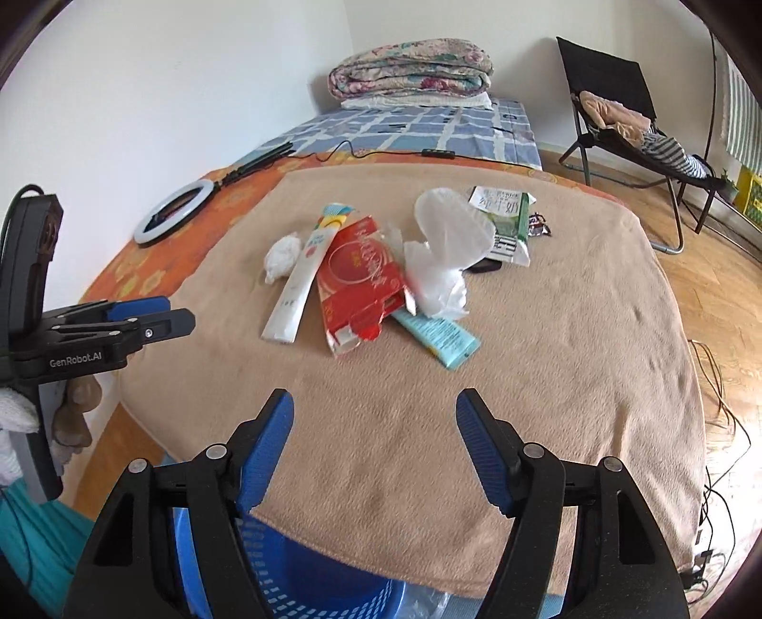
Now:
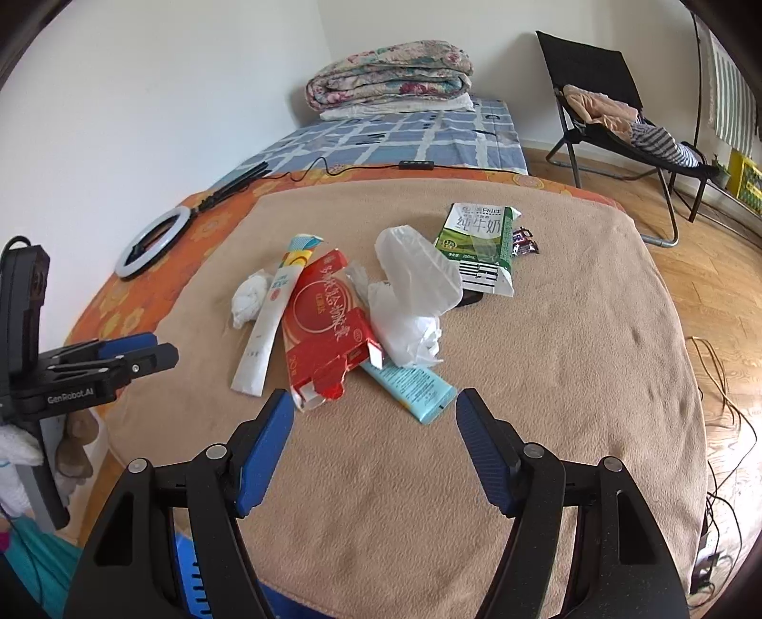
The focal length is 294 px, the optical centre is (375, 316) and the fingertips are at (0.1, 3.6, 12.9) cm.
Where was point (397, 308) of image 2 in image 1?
[432, 261]
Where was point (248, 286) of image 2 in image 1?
[282, 245]
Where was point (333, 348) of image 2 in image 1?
[370, 295]
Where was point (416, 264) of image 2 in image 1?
[454, 219]
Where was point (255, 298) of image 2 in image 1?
[290, 255]
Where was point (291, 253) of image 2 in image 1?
[326, 217]
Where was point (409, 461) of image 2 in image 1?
[437, 402]
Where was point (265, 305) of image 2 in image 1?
[300, 261]
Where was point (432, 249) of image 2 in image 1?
[470, 206]
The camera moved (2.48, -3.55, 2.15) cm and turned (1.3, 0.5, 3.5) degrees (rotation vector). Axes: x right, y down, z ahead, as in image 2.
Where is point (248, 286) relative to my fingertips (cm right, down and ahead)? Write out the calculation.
Match in image 1: (282, 245)
Lens distortion: too large to triangulate
Depth by eye ~ 29.1 cm
Right of the camera ~ -13.4 cm
Down from the camera ~ -3.2 cm
From the fingertips = (right, down, depth) - fingertips = (-13.4, -3.2, 29.1) - (0.1, 3.6, 12.9) = (-13.5, -6.8, 16.2) cm
Between the fingers? no
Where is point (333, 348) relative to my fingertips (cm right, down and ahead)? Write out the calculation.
Match in image 1: (370, 295)
Lens distortion: small
With the camera's turn undone = (370, 295) rotated by (-1.3, -0.5, -3.5) degrees = (366, 302)
Disparity in y = 302 - 348 = -46 px
Pixels from centre = 302 - 316 = -14 px
Depth = (focal length * move down - pixels from centre * move ahead) / disparity = (294 * (-3.55) - (-14) * 2.15) / (-46) = (-1043.7 - (-30.1)) / (-46) = -1013.6 / (-46) = 22.0 cm
Right of the camera = (x - centre x) * depth / focal length = (333 - 375) * 22.0 / 294 = -3.1 cm
Down from the camera = (y - centre y) * depth / focal length = (348 - 316) * 22.0 / 294 = 2.4 cm
From the fingertips = (right, down, depth) - fingertips = (-3.1, 2.4, 22.0) - (0.1, 3.6, 12.9) = (-3.2, -1.2, 9.1) cm
Between the fingers? no
